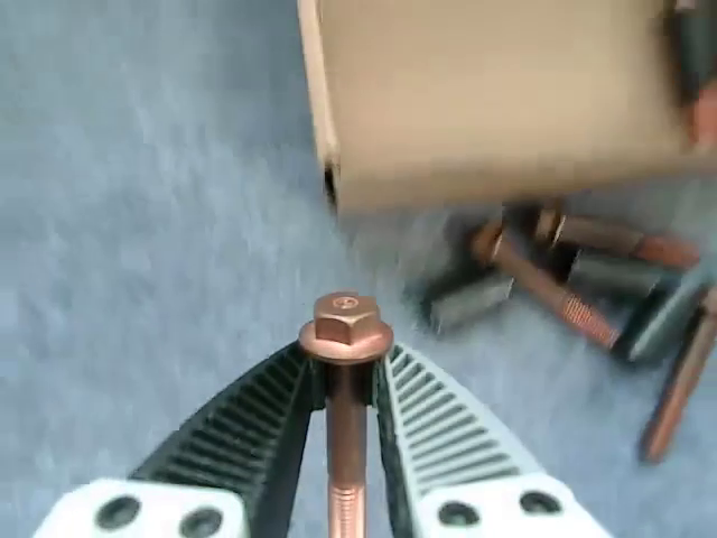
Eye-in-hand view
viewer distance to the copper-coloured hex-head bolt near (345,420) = 113 mm
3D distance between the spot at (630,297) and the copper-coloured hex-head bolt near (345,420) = 138 mm
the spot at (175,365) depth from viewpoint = 215 mm
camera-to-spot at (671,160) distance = 180 mm
